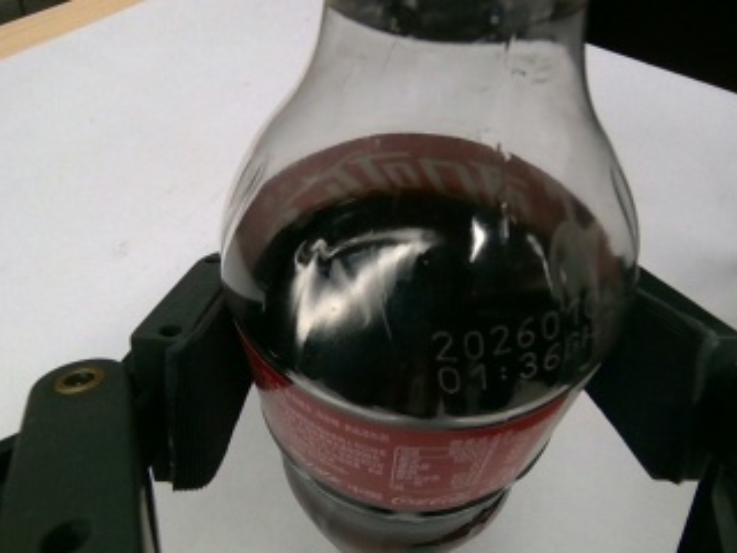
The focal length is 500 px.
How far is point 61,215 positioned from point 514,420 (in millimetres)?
282

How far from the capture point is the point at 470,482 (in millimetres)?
82

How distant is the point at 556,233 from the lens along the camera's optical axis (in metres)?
0.071

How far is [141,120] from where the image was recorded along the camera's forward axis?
0.328 metres

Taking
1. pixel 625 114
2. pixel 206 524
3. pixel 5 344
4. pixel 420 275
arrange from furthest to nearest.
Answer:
pixel 625 114 → pixel 5 344 → pixel 206 524 → pixel 420 275

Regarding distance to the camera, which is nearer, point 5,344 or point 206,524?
point 206,524

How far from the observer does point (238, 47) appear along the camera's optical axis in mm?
390

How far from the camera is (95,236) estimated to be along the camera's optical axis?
266 millimetres

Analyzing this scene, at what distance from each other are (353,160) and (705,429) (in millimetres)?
70

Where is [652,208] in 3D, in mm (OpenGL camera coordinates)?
(171, 41, -297)

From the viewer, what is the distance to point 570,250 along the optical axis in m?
0.072

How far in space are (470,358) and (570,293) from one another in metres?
0.018

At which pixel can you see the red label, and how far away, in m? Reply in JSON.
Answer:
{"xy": [394, 450], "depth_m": 0.074}

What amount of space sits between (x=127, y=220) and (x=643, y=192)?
304 mm

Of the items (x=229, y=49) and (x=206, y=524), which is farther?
(x=229, y=49)

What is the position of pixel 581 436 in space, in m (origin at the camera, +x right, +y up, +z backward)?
(0.090, -0.067, -0.208)

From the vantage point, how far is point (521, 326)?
0.070 m

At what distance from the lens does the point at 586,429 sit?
21.0cm
